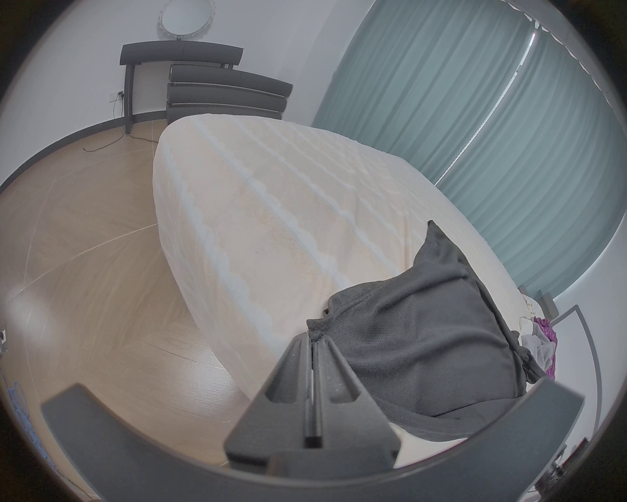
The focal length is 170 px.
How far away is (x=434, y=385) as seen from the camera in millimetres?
113

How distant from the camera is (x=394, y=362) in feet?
0.396

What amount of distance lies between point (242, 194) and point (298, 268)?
10.1cm

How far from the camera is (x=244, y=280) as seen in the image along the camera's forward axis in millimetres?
123

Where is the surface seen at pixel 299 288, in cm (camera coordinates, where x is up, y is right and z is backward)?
(-2.9, -1.0, -13.0)

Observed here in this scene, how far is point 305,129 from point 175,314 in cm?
65.2

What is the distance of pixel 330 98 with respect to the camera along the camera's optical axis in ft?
5.172

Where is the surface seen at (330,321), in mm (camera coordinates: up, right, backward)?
(-52, 13, -120)

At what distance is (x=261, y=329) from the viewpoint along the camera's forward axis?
4.33 inches

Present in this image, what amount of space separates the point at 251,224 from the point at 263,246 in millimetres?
27

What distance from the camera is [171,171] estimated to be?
0.176 metres

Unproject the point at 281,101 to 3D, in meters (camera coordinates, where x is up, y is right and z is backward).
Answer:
(1.612, -0.344, -1.439)

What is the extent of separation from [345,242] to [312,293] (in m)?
0.073

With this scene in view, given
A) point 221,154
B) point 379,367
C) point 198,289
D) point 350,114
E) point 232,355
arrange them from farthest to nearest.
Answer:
point 350,114 → point 221,154 → point 198,289 → point 232,355 → point 379,367

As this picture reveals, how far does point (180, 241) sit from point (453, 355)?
0.350 metres

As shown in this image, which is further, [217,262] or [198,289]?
[198,289]

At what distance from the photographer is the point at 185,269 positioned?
0.196 m

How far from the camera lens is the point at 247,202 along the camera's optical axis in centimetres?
16.2

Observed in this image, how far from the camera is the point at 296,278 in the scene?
0.438 feet

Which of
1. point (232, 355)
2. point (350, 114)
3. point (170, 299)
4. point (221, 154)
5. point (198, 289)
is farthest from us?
point (350, 114)

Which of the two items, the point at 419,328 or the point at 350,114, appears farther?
the point at 350,114

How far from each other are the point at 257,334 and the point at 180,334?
1.493 feet

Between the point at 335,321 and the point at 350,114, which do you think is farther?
the point at 350,114
